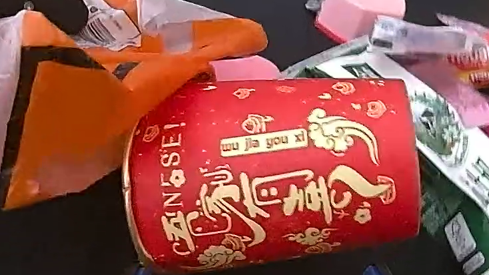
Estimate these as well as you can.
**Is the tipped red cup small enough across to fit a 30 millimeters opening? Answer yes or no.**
No

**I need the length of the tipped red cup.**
87 millimeters

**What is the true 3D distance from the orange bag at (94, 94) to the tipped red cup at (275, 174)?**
56 millimeters

